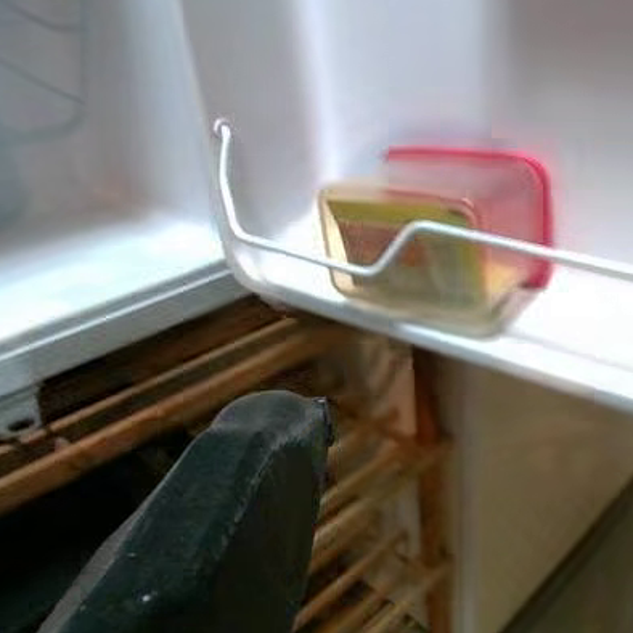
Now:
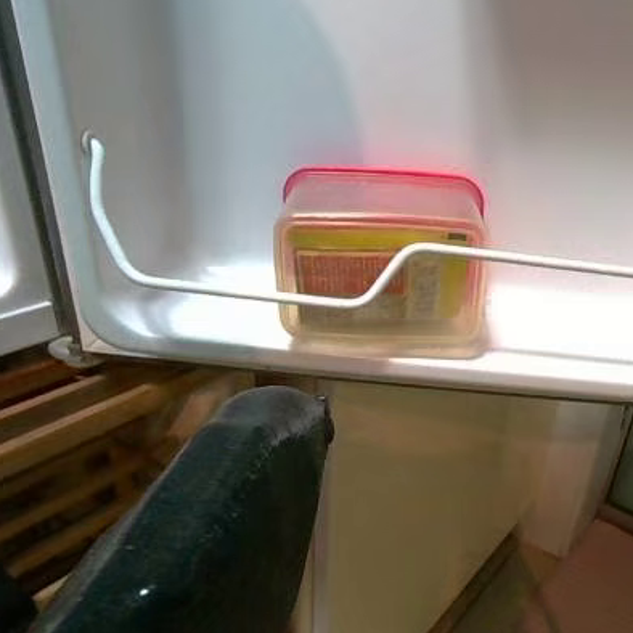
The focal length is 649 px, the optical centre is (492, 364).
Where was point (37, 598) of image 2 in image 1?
hidden
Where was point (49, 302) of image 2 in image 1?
hidden
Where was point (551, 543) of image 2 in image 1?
out of view
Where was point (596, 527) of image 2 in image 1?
out of view
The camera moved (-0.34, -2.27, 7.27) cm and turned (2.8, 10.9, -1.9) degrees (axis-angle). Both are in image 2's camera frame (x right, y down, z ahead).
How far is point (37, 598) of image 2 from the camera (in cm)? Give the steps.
Match in image 1: hidden, so can't triangulate
Depth ≈ 43.2 cm
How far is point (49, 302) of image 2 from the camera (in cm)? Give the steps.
Match in image 1: hidden, so can't triangulate
Depth ≈ 35.9 cm
